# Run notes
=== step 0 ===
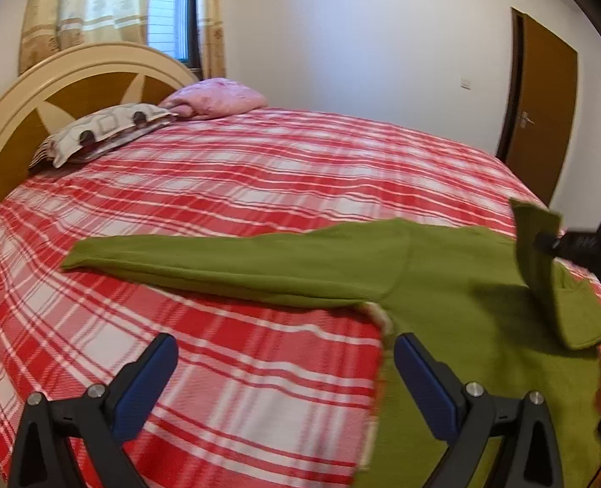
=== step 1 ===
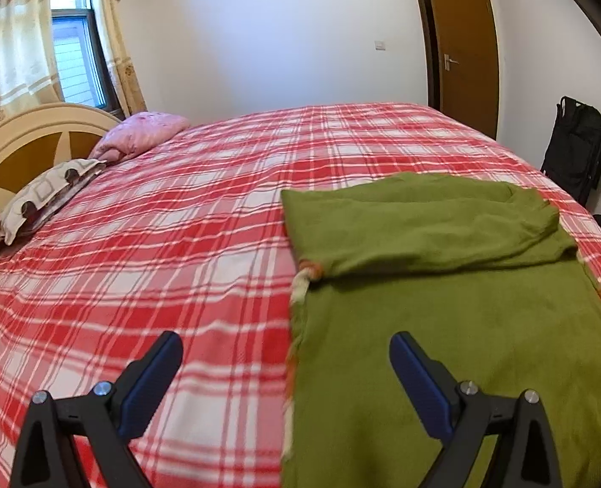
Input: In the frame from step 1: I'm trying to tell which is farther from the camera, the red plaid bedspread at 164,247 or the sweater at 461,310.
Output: the red plaid bedspread
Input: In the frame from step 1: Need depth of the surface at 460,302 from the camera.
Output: 7.9 inches
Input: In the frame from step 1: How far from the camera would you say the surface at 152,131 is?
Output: 44.1 inches
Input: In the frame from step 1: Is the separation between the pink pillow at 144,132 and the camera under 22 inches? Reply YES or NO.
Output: NO
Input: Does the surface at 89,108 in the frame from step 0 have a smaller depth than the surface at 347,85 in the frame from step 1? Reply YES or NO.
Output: YES
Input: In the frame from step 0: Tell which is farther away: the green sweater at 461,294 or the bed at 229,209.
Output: the bed
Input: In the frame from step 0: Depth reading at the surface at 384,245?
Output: 10.7 inches
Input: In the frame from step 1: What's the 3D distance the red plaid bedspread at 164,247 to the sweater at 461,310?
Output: 14.9 inches
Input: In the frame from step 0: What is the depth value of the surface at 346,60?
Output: 67.4 inches
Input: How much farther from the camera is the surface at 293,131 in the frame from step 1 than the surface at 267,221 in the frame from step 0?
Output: 17.2 inches
